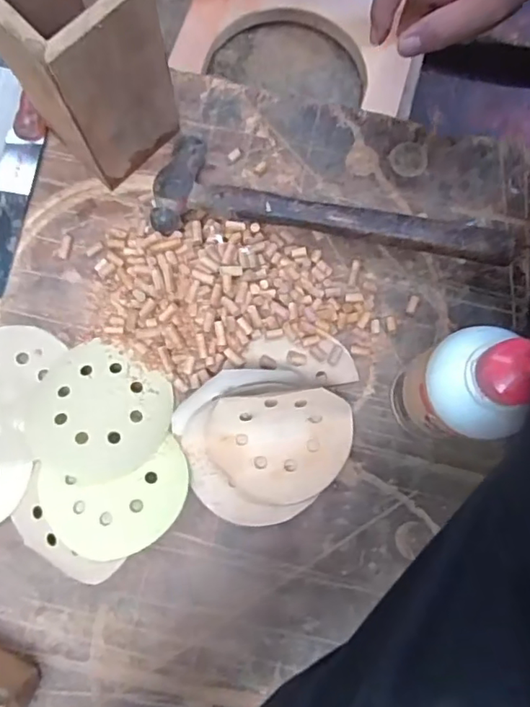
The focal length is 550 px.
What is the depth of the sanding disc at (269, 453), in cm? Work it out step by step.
Edge pixels: (205, 444), (352, 444)
Real size across the view ≈ 12.2 cm
Size in pixels = 352 − 205 = 147 px
Distance = focal length × real size / size in pixels = 550 × 12.2 / 147 = 45.6 cm
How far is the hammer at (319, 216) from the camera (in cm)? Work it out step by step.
Edge pixels: (152, 203), (515, 237)
Real size across the view ≈ 31.7 cm
Size in pixels = √((515 − 152)² + (237 − 203)²) = 365 px
Distance = focal length × real size / size in pixels = 550 × 31.7 / 365 = 47.8 cm
